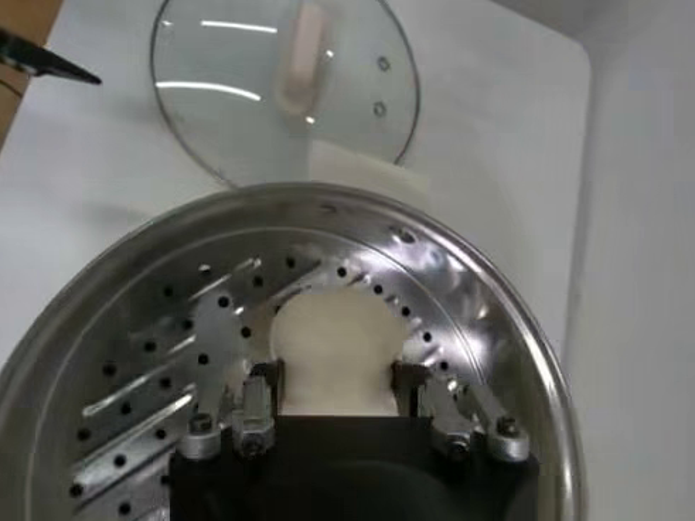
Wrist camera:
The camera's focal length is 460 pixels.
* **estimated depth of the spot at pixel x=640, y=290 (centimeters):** 48.1
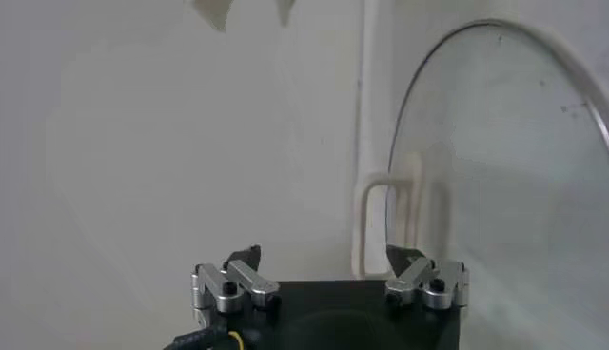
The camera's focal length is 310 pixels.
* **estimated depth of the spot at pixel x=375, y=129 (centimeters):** 47.3
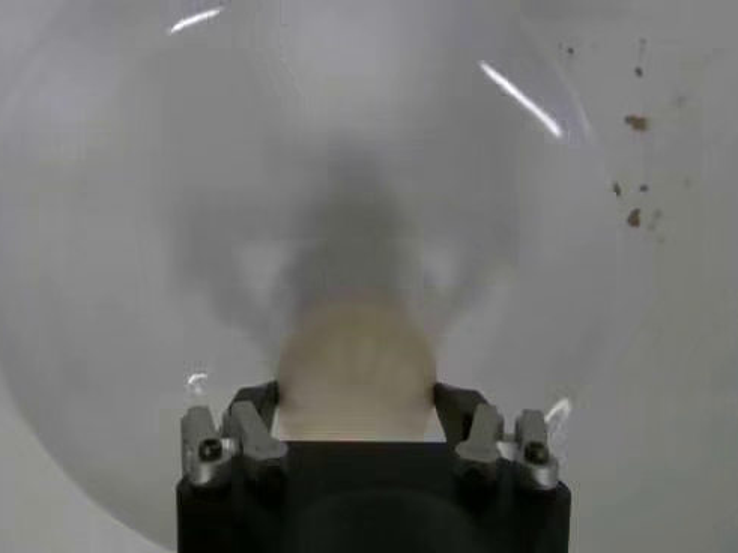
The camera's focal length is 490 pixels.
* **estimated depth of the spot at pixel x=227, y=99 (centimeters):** 24.8
